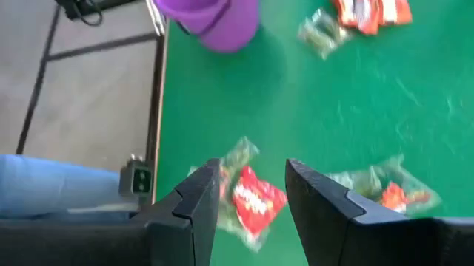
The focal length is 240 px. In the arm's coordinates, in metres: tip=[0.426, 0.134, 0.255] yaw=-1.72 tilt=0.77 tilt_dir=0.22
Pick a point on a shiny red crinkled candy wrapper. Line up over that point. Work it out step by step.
Shiny red crinkled candy wrapper: pixel (259, 199)
Spot straight below the gripper: (304, 203)
Gap right in the image ≈ -0.060 m
Gap up in the image ≈ 0.005 m
Image right, in the arm's axes = (cos(yaw), sin(yaw)) = (cos(-1.72), sin(-1.72)) = (-0.149, -0.989)
Image up, in the arm's axes = (-sin(yaw), cos(yaw)) = (0.989, -0.149)
Move = gap right · image right + gap up · image up = -0.060 · (-0.149, -0.989) + 0.005 · (0.989, -0.149) = (0.014, 0.059) m
Target = tip + move = (0.426, 0.134) + (0.014, 0.059) = (0.440, 0.193) m
Distance to move = √(0.014² + 0.059²) = 0.061 m
Lined up before moving (within 0.02 m)? 0.061 ≥ 0.02, so no
